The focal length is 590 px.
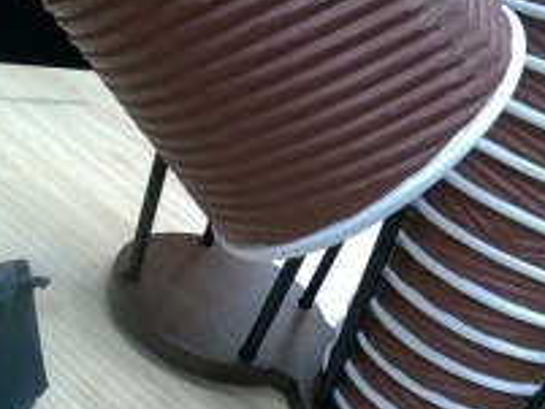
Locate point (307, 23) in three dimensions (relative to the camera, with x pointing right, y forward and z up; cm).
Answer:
(0.6, 10.2, 3.1)

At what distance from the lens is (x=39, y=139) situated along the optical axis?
0.39 m

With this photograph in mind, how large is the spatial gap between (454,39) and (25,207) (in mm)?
260

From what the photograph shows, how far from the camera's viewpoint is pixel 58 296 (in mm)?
254

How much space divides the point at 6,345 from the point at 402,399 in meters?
0.17

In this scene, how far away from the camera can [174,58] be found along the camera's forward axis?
0.11m

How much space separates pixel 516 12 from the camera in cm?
18.1

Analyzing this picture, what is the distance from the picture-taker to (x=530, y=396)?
20.0 centimetres

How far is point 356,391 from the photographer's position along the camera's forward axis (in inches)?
8.79

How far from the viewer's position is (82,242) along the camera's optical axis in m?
0.30

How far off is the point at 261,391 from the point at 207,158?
157mm

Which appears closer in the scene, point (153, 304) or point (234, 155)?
point (234, 155)

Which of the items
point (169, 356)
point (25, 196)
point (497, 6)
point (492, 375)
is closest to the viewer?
point (497, 6)

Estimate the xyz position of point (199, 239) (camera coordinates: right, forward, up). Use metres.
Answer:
(-0.040, 0.325, -0.020)

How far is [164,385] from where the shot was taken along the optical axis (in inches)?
9.01

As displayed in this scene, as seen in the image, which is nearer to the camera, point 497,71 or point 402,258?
point 497,71

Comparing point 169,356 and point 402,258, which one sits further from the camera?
point 169,356

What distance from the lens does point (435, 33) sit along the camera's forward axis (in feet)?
0.36

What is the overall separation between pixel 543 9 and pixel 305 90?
10.4cm

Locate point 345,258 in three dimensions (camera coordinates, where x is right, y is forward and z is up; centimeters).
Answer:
(5.1, 40.5, -3.8)

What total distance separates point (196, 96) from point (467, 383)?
0.476 feet

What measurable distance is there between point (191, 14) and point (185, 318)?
0.17 m

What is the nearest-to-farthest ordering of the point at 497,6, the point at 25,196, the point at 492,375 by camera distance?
the point at 497,6 → the point at 492,375 → the point at 25,196
